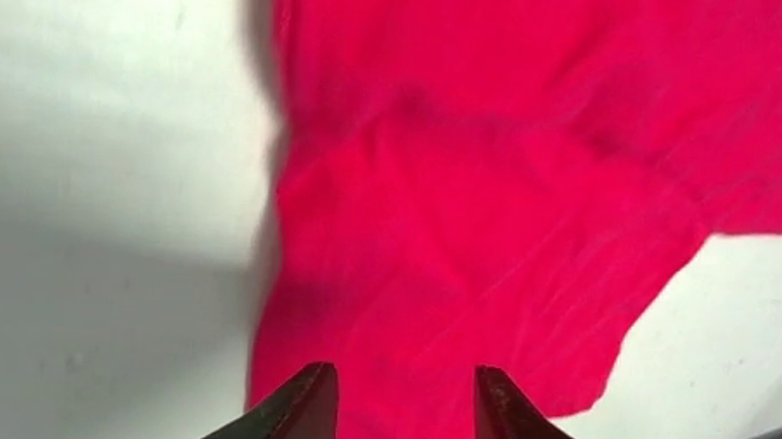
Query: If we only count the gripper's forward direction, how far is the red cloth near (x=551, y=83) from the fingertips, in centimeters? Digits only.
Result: 8.1
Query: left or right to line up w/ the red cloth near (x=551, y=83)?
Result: right
